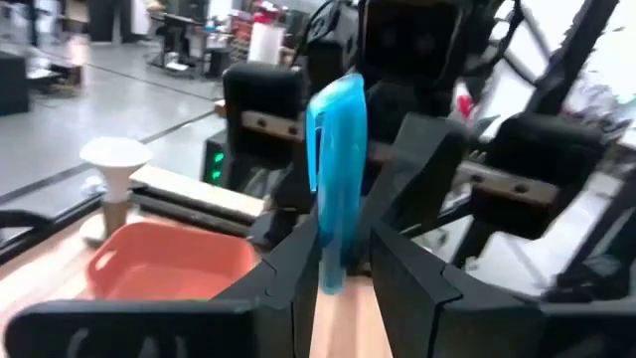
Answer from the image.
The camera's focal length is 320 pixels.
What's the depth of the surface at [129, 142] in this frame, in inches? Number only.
21.4
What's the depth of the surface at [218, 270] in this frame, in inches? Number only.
21.6
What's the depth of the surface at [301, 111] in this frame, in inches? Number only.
7.6
